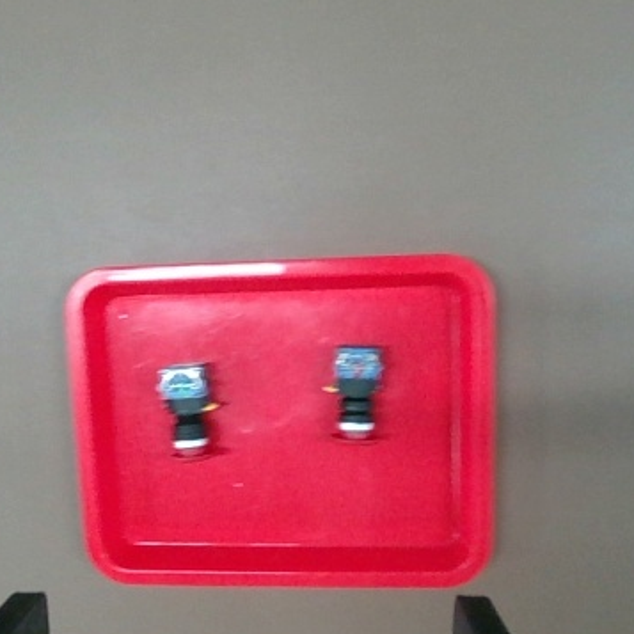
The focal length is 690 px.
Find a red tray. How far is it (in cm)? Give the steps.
Position in the image: (292, 503)
Endpoints: (75, 420), (492, 420)
Span in pixels = 492 − 75 = 417 px
Actual span ≈ 33.5 cm
Distance from the camera = focal length × actual span / span in pixels = 690 × 33.5 / 417 = 55.4 cm
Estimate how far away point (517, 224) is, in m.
0.537
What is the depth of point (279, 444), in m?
0.581
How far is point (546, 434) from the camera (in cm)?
56.0
